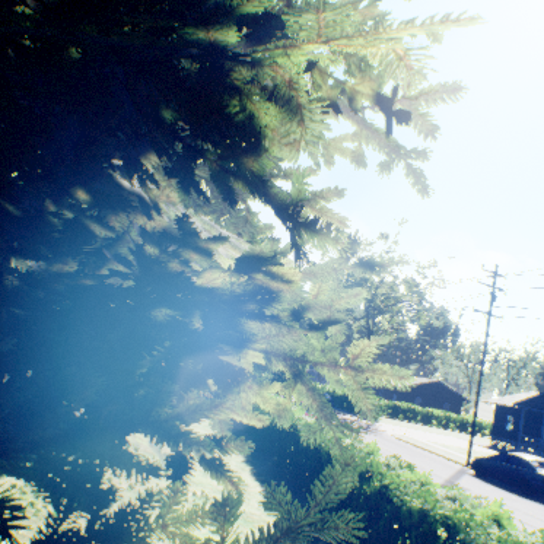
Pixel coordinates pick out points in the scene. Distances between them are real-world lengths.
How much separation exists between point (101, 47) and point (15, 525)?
2.22 meters

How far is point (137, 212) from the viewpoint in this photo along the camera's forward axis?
14.0 feet

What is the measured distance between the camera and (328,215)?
5.11 m

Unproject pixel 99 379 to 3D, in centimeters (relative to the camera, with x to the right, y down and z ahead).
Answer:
(-83, 53, 227)

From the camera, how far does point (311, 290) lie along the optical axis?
491cm

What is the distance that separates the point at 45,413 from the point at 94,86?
101 inches

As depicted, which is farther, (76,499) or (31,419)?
(31,419)

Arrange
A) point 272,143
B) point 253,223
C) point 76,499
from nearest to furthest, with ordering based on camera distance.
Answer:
point 76,499 → point 272,143 → point 253,223

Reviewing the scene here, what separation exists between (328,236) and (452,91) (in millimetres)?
3811

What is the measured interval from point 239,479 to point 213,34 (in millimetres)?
3535

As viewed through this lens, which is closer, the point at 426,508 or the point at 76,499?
the point at 76,499

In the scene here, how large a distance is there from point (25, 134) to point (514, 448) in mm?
56791

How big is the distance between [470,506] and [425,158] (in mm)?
5500

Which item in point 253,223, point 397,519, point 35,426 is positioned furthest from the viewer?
point 397,519

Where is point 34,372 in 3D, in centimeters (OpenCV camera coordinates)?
(-248, 107, 495)

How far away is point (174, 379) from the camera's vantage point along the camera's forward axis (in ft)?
14.1

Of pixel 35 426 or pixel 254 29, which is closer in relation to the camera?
pixel 35 426

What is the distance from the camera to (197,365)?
439cm

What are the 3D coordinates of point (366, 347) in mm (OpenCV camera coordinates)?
(1029, 827, 4954)

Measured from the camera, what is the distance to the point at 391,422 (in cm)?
5226

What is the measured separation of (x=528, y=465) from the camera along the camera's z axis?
794 inches

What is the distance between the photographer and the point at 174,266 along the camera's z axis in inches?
163

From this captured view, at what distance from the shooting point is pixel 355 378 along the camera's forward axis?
4.76m
